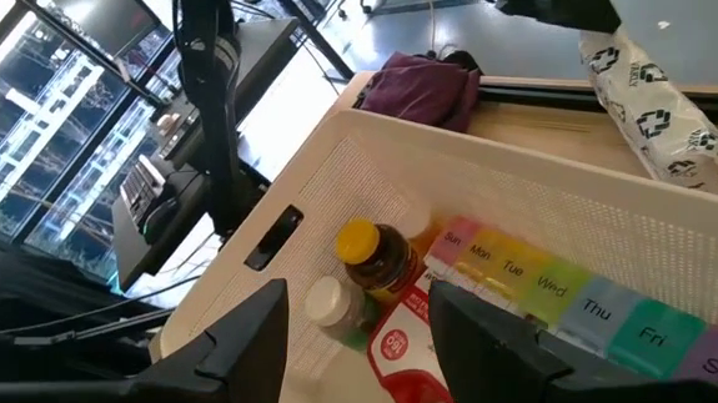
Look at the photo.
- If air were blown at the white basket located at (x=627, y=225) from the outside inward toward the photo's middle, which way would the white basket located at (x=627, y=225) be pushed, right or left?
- Left
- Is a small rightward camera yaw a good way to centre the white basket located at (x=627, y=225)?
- Yes
